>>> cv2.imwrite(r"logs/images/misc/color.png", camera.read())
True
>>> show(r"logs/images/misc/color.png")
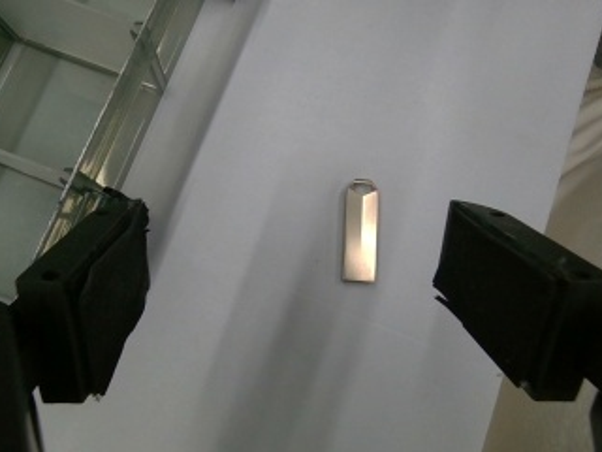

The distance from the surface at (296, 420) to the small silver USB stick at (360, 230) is 7.3 cm.
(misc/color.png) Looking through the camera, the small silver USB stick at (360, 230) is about 15.6 cm away.
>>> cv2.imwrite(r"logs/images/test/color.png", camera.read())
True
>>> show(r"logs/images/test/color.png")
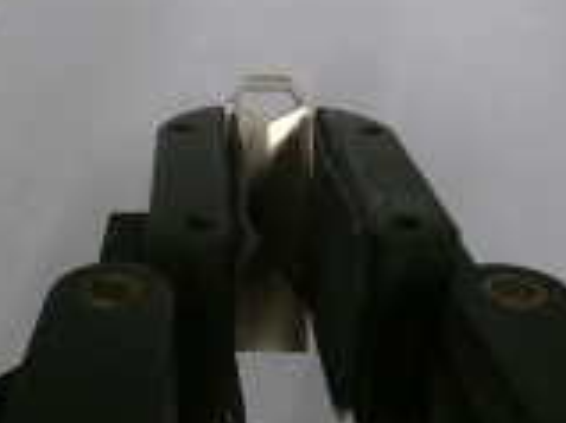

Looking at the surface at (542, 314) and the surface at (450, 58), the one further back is the surface at (450, 58).
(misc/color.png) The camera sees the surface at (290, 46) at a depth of 16.7 cm.
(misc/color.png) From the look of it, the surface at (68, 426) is 13.7 cm from the camera.
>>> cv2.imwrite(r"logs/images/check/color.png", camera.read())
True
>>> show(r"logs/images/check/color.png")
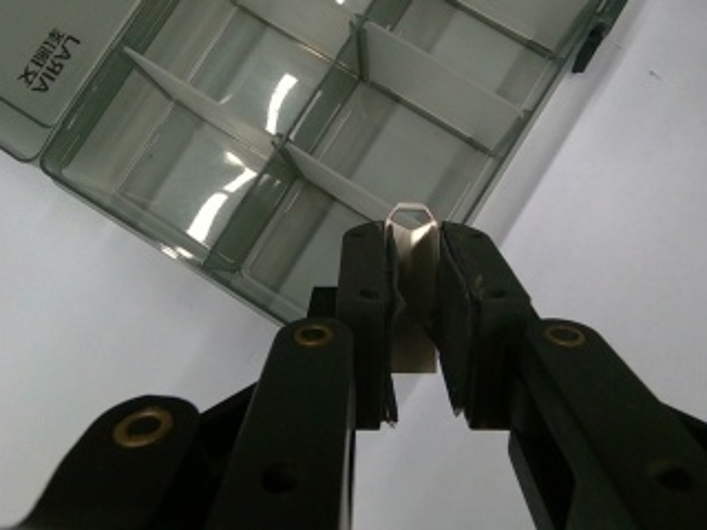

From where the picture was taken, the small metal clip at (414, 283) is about 9.7 cm away.
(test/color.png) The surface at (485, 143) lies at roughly 14.0 cm from the camera.
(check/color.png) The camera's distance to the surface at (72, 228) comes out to 20.3 cm.
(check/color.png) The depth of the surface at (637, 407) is 5.6 cm.
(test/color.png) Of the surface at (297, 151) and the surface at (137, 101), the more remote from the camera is the surface at (137, 101).
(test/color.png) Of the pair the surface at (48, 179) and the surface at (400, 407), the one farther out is the surface at (48, 179).
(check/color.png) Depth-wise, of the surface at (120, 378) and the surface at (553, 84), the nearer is the surface at (553, 84).
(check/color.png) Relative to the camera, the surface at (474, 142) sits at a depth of 19.1 cm.
